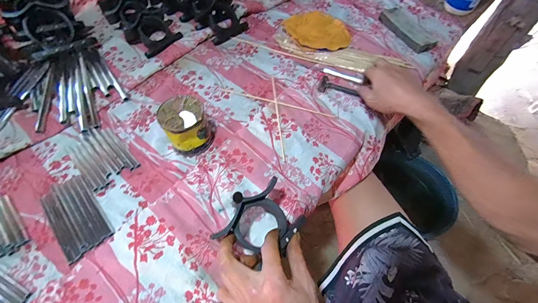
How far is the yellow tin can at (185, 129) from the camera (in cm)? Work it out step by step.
Opposite edges: (172, 97), (201, 152)
Real span ≈ 10.5 cm
Span in pixels = √((201 − 172)² + (152 − 97)²) = 62 px
Focal length ≈ 250 px
Depth = focal length × real span / span in pixels = 250 × 10.5 / 62 = 42.3 cm
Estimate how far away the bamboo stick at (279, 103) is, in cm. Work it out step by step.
Opposite edges: (222, 89), (335, 117)
Real span ≈ 23.2 cm
Span in pixels = √((335 − 222)² + (117 − 89)²) = 116 px
Depth = focal length × real span / span in pixels = 250 × 23.2 / 116 = 50.0 cm
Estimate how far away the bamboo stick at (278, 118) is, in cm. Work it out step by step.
Opposite edges: (272, 76), (285, 159)
Real span ≈ 16.1 cm
Span in pixels = √((285 − 272)² + (159 − 76)²) = 84 px
Depth = focal length × real span / span in pixels = 250 × 16.1 / 84 = 47.9 cm
